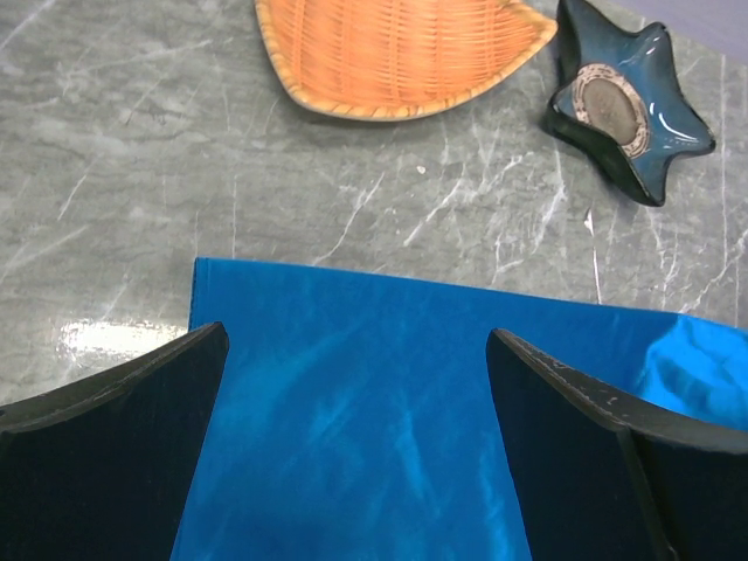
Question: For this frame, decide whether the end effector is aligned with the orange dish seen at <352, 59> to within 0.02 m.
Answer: No.

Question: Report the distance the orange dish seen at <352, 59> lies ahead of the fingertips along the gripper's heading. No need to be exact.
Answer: Along the tool axis, the orange dish seen at <352, 59> sits beyond the tool tip by 0.27 m.

